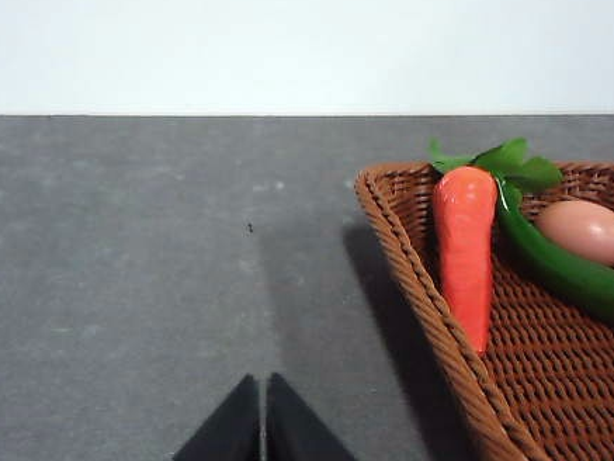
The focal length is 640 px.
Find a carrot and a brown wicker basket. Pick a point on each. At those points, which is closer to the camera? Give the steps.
Carrot: pixel (464, 250), depth ≈ 35.9 cm
Brown wicker basket: pixel (547, 392), depth ≈ 31.3 cm
Compare the depths: 31.3 < 35.9
Closer to the camera: brown wicker basket
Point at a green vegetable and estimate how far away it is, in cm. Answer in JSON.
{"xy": [603, 286], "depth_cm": 35.7}
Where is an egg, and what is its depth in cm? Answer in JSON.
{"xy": [585, 229], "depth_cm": 39.8}
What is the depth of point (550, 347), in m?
0.343
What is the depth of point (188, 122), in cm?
71.1
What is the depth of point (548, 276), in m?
0.382
